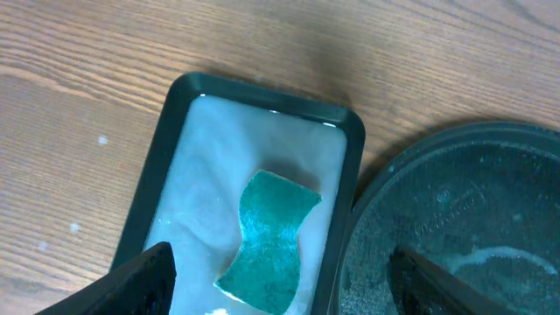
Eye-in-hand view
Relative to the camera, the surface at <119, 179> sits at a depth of 11.3 inches.
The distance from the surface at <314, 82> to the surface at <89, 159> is 9.8 inches.
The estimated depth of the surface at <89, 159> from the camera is 11.4 inches.
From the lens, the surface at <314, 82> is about 12.2 inches away.
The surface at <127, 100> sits 11.9 inches from the camera.
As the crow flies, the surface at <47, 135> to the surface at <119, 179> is 3.6 inches.
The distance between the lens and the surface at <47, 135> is 11.6 inches.
